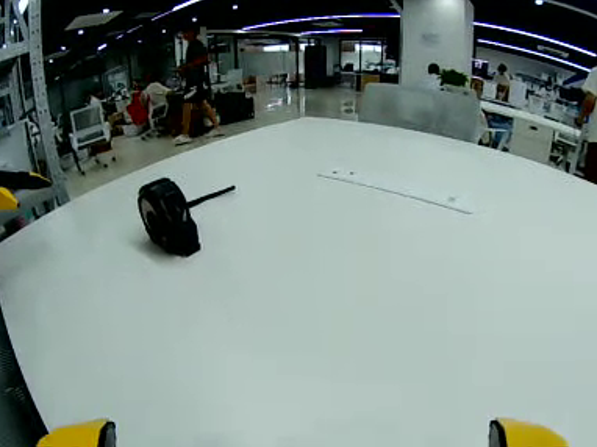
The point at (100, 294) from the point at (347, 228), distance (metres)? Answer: ~0.338 m
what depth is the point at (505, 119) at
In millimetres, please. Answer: 2649 mm.
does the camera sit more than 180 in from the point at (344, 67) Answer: yep
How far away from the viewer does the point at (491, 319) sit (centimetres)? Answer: Maybe 28.8 cm.
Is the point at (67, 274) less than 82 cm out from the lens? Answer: yep
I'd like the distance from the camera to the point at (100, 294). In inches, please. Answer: The point at (100, 294) sits about 13.5 in away.
